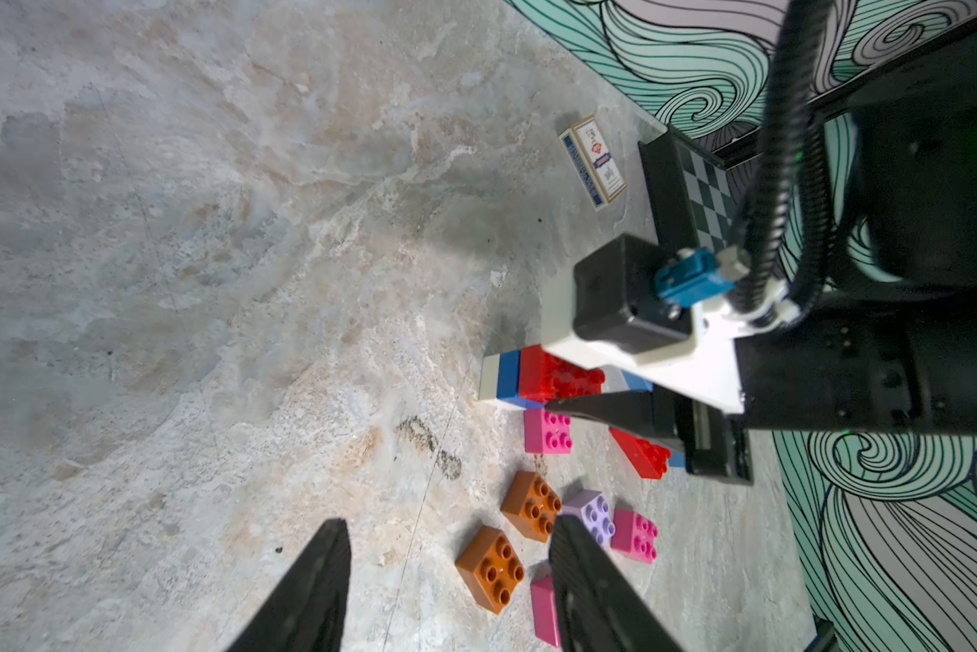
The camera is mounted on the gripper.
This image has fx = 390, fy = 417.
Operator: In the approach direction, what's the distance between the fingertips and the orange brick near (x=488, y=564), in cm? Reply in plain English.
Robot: Projected onto the approach axis, the distance from the fingertips to the orange brick near (x=488, y=564) comes to 8.6cm.
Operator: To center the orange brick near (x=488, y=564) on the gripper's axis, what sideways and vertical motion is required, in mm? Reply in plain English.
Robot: The alignment correction needed for the orange brick near (x=488, y=564) in the tool frame is 24mm to the right and 150mm down.
